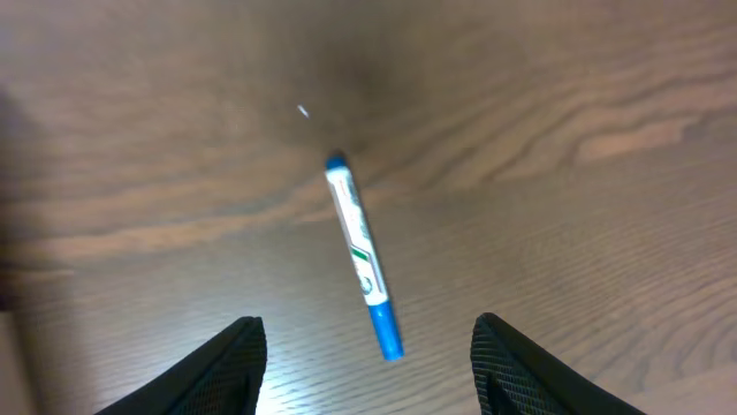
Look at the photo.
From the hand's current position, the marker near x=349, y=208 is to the left.
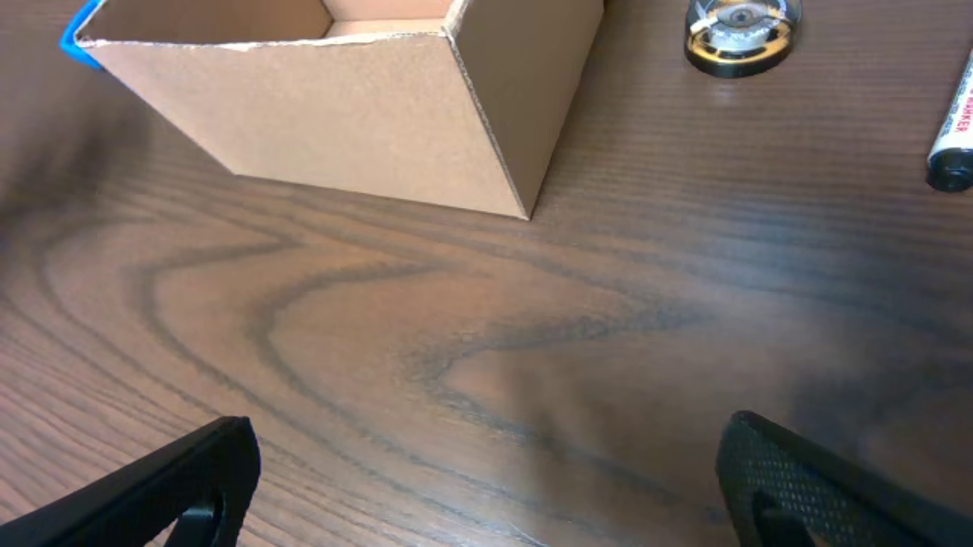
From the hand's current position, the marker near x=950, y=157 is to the right.
